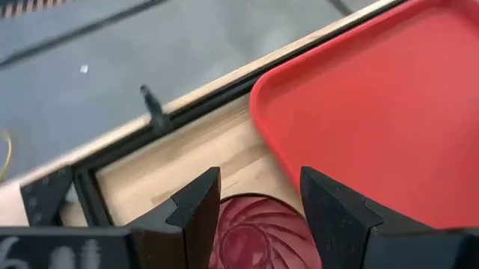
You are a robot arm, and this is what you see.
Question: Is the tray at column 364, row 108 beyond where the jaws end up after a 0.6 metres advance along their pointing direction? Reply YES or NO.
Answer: NO

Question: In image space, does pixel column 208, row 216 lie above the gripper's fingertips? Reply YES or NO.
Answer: NO

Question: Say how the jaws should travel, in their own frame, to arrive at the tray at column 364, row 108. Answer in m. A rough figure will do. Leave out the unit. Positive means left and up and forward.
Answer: (-0.18, -0.03, 0.26)

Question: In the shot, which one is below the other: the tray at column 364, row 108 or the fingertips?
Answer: the fingertips

